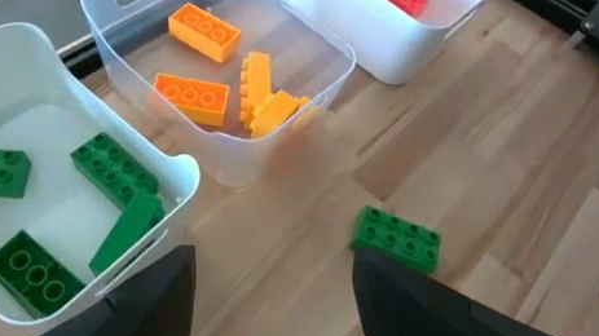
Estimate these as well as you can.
Relative to the gripper's current aim, how far over and up or down is the orange block at pixel 198,29?
Options: right 55mm, then up 68mm | left 55mm, then up 68mm | left 55mm, then down 68mm | right 55mm, then down 68mm
Answer: left 55mm, then up 68mm
How far left/right must the TCP travel to sit in line with the glossy studded green block at pixel 386,234?
Options: left 100mm | right 100mm
Answer: right 100mm
What is the forward (approach-axis) distance from the jaw tips to the orange block at pixel 198,29?
Options: 208mm | 337mm
Answer: 337mm
